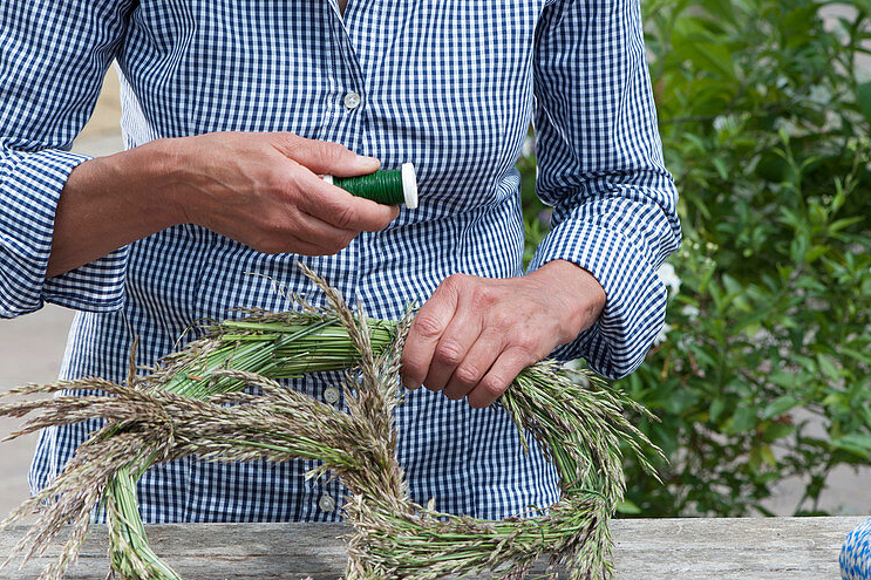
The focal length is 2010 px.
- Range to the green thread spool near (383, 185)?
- 1.31 m
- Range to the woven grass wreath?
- 1.30 m
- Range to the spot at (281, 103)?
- 1.44 m
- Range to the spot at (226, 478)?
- 1.50 m
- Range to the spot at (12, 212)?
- 1.36 m
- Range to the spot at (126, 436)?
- 1.26 m
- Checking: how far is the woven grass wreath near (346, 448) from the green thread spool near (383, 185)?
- 0.17 m
